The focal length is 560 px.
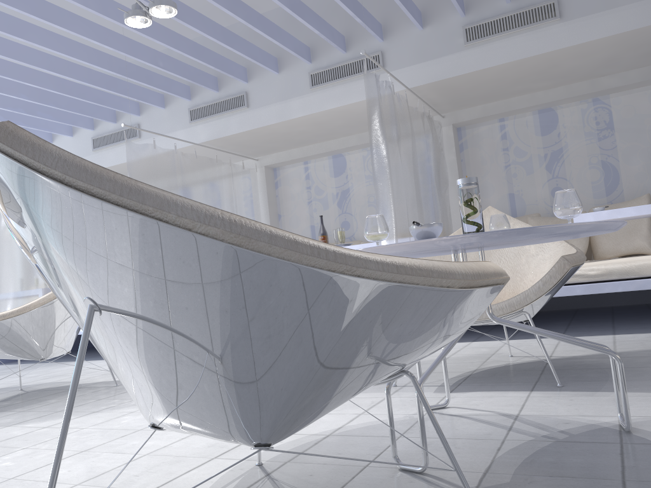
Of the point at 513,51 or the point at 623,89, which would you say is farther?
the point at 623,89

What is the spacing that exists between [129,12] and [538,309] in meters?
2.96

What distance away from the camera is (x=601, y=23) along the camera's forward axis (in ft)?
13.3

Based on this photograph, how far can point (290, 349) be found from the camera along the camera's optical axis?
0.81 meters

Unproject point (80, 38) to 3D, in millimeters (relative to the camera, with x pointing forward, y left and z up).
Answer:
(5477, 2381, 1998)

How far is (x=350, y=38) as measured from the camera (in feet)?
16.2

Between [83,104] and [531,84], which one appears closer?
[531,84]

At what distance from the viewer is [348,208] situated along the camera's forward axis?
20.5 ft

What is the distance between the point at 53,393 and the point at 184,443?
1.82 metres

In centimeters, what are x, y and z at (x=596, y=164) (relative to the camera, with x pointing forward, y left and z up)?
(514, -247, 72)

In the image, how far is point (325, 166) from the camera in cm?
638

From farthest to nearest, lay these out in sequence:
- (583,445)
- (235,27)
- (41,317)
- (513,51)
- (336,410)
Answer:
(235,27), (513,51), (41,317), (336,410), (583,445)

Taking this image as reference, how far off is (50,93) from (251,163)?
2.19m

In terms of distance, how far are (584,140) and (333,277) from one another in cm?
513

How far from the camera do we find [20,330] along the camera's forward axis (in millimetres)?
2925

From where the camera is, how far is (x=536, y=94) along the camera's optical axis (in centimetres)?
519

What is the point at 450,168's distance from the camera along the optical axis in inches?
218

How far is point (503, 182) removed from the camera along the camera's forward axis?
5.51 m

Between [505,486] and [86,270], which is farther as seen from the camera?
[505,486]

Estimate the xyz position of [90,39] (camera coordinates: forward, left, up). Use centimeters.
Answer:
(420, 175, 153)

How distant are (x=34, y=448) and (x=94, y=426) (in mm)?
281

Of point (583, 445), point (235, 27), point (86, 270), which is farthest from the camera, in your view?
point (235, 27)

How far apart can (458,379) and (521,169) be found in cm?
358
